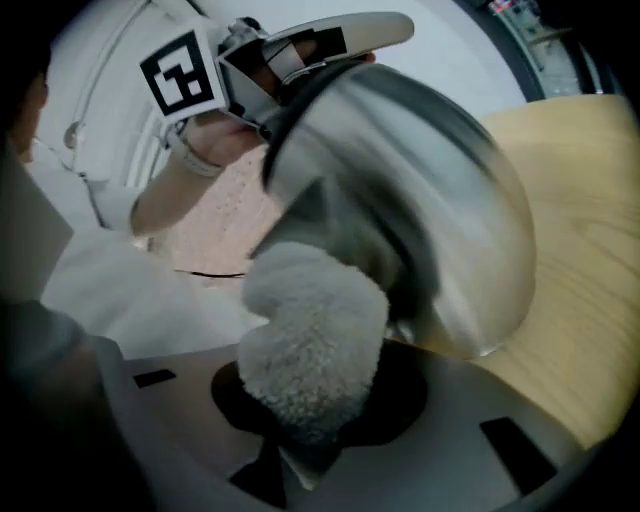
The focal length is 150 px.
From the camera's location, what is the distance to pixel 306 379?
55mm

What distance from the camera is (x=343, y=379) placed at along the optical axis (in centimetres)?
5.6

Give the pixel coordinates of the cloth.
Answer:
[315,335]

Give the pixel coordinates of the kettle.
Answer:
(431, 200)
